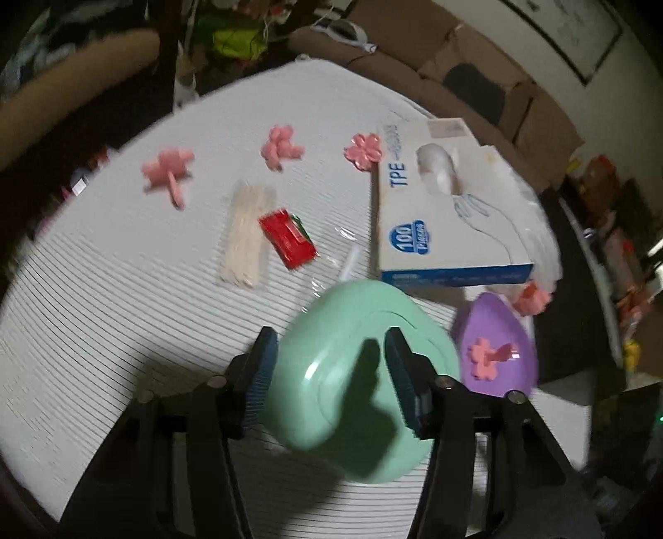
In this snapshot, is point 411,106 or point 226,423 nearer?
point 226,423

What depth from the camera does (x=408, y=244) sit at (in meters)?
0.198

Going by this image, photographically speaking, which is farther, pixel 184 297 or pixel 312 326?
pixel 184 297

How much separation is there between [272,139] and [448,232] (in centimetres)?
18.1

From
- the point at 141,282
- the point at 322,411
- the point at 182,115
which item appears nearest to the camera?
the point at 322,411

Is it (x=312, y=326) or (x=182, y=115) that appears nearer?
(x=312, y=326)

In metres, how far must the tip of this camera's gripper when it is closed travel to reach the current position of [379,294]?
0.036

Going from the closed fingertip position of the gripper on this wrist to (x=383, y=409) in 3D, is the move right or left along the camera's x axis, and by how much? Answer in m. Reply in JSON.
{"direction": "right", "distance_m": 0.028}

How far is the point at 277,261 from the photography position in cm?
18.2

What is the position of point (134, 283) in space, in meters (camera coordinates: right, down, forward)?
(-0.130, 0.010, 0.135)

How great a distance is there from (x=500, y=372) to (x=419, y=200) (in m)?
0.199

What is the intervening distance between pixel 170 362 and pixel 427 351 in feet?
0.511

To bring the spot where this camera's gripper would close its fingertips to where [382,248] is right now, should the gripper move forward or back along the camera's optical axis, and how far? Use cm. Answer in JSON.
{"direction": "forward", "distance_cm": 7.1}

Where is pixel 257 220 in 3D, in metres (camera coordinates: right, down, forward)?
(-0.056, -0.038, 0.191)

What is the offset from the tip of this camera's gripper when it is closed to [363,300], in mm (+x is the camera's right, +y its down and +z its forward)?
(18, -19, 3)

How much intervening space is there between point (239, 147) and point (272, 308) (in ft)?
0.561

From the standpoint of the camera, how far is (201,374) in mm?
129

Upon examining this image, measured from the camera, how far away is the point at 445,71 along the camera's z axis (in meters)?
0.968

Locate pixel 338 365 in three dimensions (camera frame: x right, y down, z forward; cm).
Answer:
(0.4, 4.6, 11.7)

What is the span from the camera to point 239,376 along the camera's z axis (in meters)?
0.080

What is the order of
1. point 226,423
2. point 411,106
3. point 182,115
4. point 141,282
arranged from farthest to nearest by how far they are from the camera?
point 411,106 > point 182,115 > point 141,282 > point 226,423

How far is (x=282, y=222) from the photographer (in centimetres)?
18.9

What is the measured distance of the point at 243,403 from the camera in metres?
0.070

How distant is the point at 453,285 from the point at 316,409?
0.468ft

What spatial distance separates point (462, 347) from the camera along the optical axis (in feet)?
0.661

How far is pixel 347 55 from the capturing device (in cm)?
74.7

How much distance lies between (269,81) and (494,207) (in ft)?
1.265
